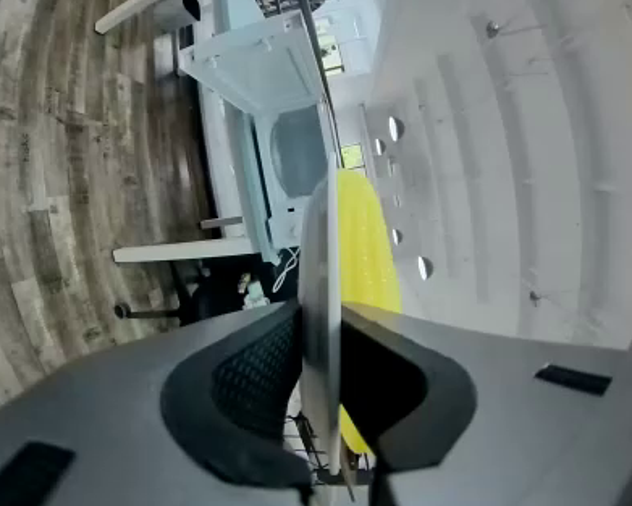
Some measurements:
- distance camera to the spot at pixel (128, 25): 76 cm
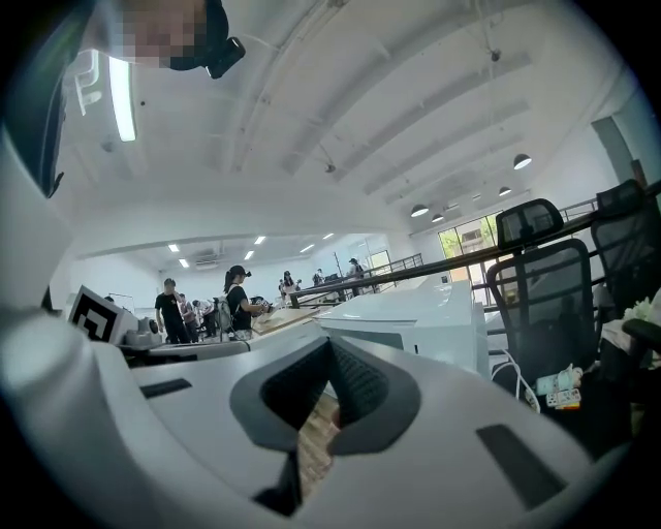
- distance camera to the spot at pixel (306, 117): 203 cm
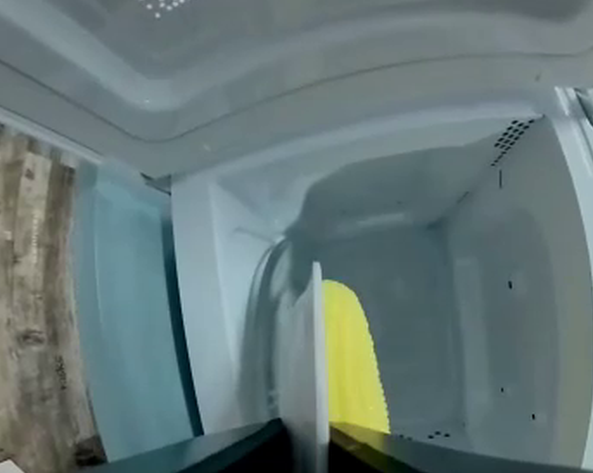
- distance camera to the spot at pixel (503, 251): 18 cm
